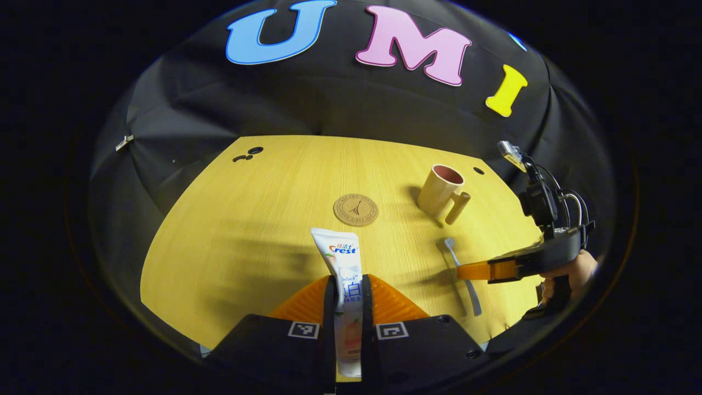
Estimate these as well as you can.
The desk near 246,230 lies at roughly 0.280 m from the camera.
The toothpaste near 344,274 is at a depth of 0.121 m.
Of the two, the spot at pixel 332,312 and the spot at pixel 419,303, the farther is the spot at pixel 419,303.
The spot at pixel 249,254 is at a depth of 0.247 m.
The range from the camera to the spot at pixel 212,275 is 0.200 m.
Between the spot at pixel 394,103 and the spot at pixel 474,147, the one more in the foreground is the spot at pixel 394,103.
